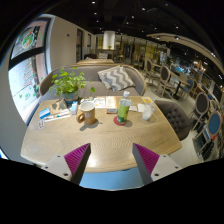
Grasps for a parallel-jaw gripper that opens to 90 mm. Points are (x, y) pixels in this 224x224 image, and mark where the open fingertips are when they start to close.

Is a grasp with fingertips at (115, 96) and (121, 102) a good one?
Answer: No

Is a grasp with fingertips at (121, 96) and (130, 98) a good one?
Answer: Yes

